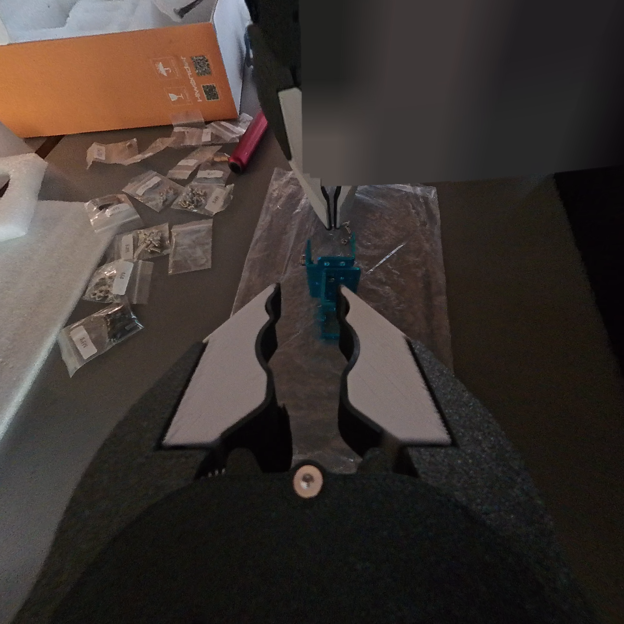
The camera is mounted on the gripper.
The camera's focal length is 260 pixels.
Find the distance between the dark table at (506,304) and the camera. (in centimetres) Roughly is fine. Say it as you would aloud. twenty-one centimetres
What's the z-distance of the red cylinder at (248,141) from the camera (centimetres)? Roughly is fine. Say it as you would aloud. twenty-nine centimetres
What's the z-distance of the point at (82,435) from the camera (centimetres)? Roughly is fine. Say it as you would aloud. eighteen centimetres
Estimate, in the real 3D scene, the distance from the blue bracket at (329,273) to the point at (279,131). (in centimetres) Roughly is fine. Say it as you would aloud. eleven centimetres
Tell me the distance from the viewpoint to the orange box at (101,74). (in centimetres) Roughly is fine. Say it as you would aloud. twenty-eight centimetres
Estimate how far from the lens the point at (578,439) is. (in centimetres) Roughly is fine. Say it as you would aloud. seventeen centimetres
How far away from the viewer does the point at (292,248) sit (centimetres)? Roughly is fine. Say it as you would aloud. twenty-four centimetres
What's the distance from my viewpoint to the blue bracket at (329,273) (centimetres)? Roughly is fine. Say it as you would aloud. eighteen centimetres
